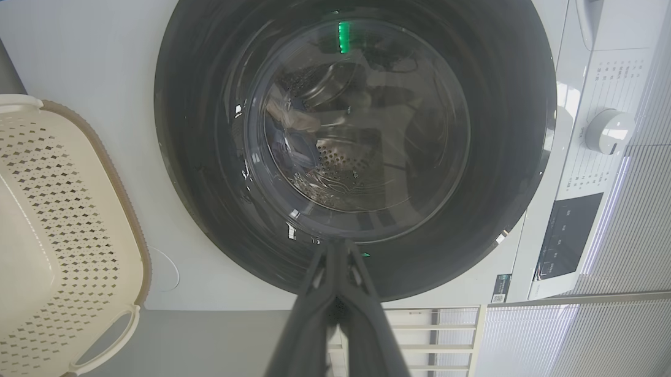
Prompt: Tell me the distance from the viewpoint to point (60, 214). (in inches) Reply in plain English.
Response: Somewhere near 15.8 inches.

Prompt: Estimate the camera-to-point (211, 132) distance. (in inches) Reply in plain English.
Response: Maybe 13.9 inches.

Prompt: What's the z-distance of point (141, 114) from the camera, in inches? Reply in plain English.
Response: 14.9 inches, roughly.

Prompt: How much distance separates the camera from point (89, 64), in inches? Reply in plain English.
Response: Its depth is about 14.0 inches.

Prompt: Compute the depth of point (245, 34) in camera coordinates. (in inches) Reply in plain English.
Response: Close to 12.2 inches.

